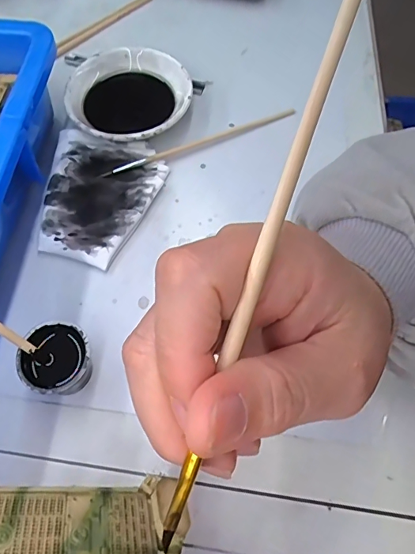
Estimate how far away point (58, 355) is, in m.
0.226
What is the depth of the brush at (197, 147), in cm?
33.3
